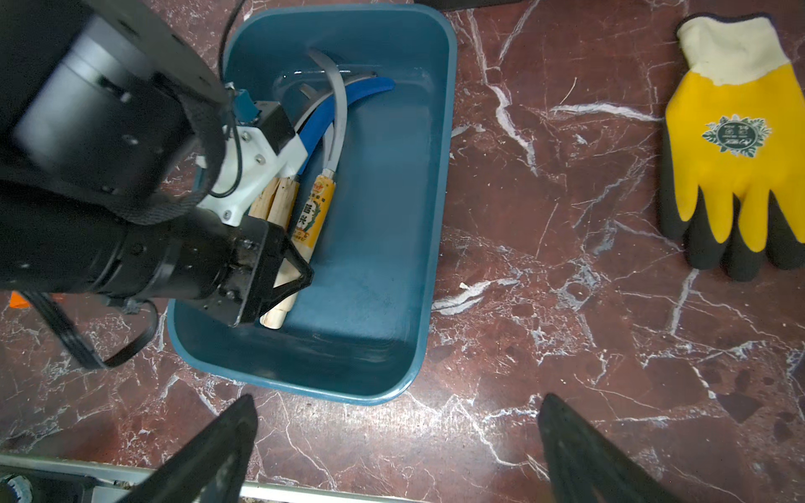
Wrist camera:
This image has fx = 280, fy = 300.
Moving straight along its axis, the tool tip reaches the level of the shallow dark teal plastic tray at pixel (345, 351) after 16.1 centimetres.
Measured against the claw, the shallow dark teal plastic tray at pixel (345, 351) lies left.
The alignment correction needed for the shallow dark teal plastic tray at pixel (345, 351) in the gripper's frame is 5.5 centimetres to the left and 14.0 centimetres down.
